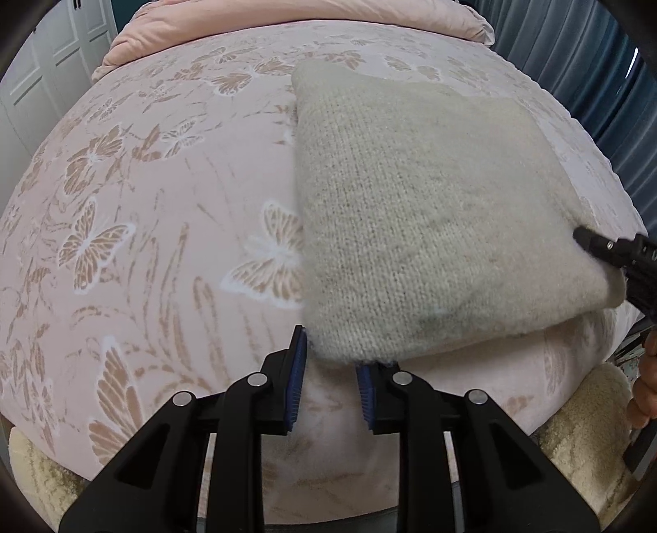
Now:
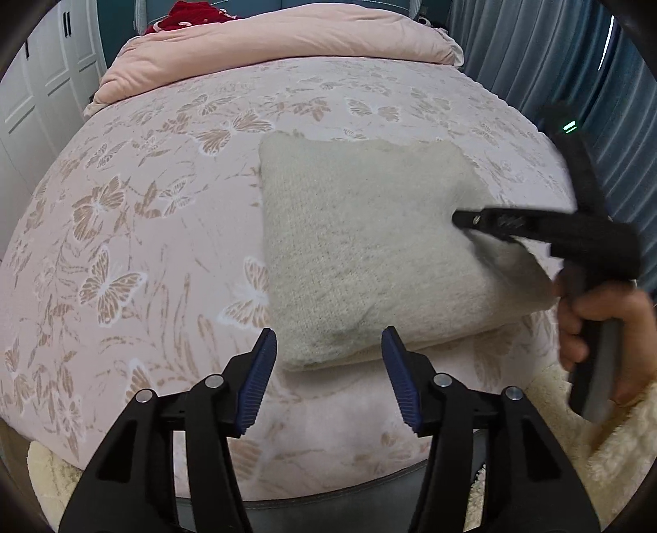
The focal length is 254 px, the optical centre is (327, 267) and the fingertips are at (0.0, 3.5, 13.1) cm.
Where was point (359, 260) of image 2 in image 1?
[459, 208]
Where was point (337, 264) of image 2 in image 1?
[428, 207]
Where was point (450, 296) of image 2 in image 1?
[556, 276]
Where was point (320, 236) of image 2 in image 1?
[398, 164]
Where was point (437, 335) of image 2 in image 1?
[536, 327]
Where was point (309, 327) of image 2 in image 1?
[384, 307]
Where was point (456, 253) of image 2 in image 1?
[556, 222]
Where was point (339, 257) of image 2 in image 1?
[430, 197]
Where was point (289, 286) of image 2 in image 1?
[349, 235]
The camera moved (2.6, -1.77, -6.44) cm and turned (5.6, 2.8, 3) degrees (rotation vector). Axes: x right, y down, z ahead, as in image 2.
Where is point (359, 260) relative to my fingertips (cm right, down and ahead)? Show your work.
In image 1: (459, 208)
Lens distortion: too large to triangulate
Depth ~ 17.7 cm
Right of the camera = (x - centre x) * depth / focal length = (359 - 327) * 17.7 / 254 = 2.2 cm
Down from the camera = (y - centre y) * depth / focal length = (260 - 267) * 17.7 / 254 = -0.5 cm
From the fingertips = (right, down, depth) - fingertips = (2.2, -0.5, 17.7) - (0.0, 3.5, 13.1) = (2.2, -4.0, 4.6) cm
If I closed now, would that point be between the fingertips? no
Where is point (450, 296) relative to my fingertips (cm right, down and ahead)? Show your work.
In image 1: (556, 276)
Lens distortion: too large to triangulate
Depth ~ 16.9 cm
Right of the camera ~ 8.9 cm
Down from the camera ~ 2.1 cm
From the fingertips = (right, down, depth) - fingertips = (8.9, 2.1, 16.9) - (0.0, 3.5, 13.1) = (8.9, -1.4, 3.8) cm
If I closed now, would that point be between the fingertips? no
